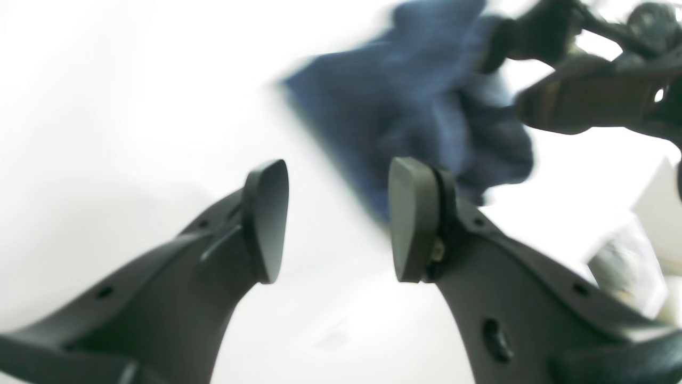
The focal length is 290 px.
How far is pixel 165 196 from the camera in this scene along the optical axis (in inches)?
7.09

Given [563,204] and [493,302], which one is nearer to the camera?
[493,302]

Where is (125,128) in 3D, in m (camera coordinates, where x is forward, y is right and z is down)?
(0.181, -0.140, -0.042)

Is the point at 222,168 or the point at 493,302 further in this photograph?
the point at 222,168

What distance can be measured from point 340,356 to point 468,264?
16.2 cm

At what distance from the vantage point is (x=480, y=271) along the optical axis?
0.239ft

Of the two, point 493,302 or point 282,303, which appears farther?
point 282,303

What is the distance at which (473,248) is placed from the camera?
7.5cm

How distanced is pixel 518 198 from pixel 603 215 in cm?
13.5

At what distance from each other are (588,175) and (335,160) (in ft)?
1.09

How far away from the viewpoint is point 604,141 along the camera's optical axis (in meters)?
0.38

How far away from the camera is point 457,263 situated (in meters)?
0.08

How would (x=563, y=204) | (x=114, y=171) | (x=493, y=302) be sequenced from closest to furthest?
1. (x=493, y=302)
2. (x=114, y=171)
3. (x=563, y=204)

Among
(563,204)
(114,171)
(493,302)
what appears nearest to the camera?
(493,302)

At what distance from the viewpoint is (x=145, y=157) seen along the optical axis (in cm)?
18.2

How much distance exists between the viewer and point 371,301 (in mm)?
226

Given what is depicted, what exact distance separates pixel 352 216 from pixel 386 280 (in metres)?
0.06

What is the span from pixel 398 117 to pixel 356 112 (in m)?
0.04

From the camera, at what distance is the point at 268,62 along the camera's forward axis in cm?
22.2

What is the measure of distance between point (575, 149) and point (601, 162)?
0.144 feet

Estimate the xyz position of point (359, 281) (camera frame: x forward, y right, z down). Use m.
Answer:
(0.226, 0.010, 0.068)

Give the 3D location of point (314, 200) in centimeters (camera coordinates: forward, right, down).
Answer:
(22.5, -2.5, 0.4)

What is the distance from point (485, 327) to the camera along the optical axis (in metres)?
0.07
